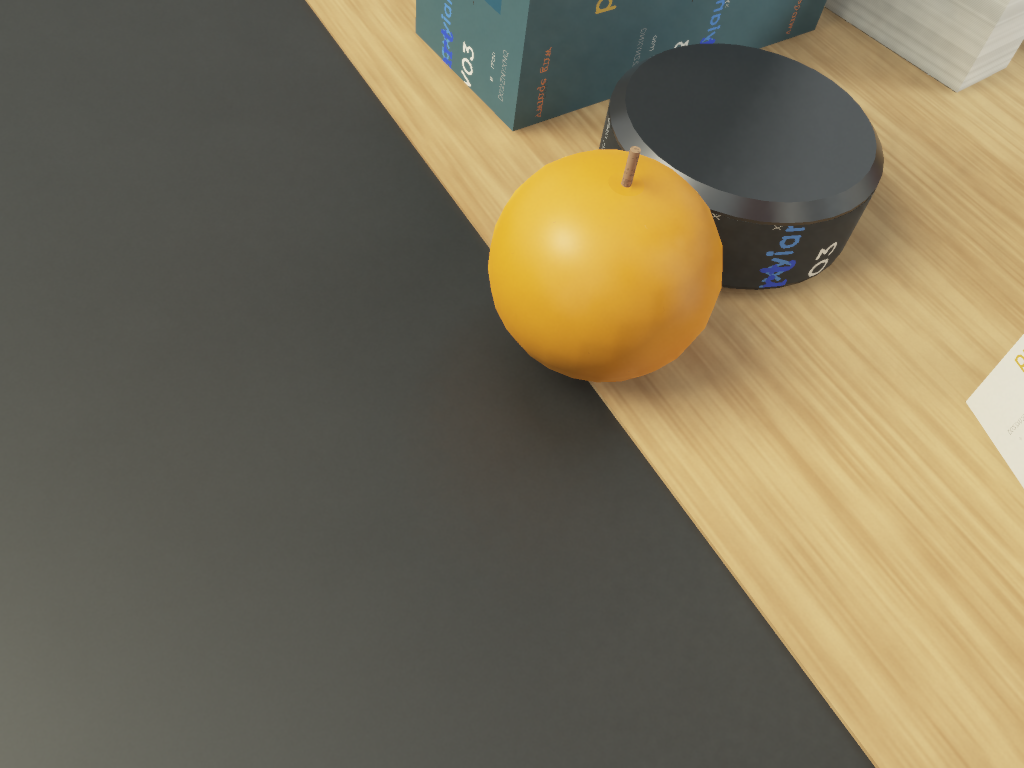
Operator: Tell me the distance from the camera to the surface at (726, 270). Reply in plain English.
Robot: 26.7 cm.
Operator: i need the depth for the can located at (754, 153)
Reply in plain English.
Robot: Around 26.3 cm.
Operator: Find out if the surface at (525, 737) is farther than 25 cm from the camera
Robot: No.
Operator: how far away is the surface at (606, 357) from the camera in this shot
Reply in plain English.
Robot: Maybe 22.0 cm.
Operator: Which of these two is further from the camera: the surface at (14, 276), the surface at (852, 251)? Reply in plain English.
Robot: The surface at (852, 251), I'd say.
Operator: How far off is the surface at (621, 117) from whoever took this picture? Reply in plain English.
Robot: 26.9 cm.
Operator: Judging from the image, how far is the can located at (754, 153) from the surface at (606, 357)? Reply in plain English.
Robot: Roughly 8.8 cm.
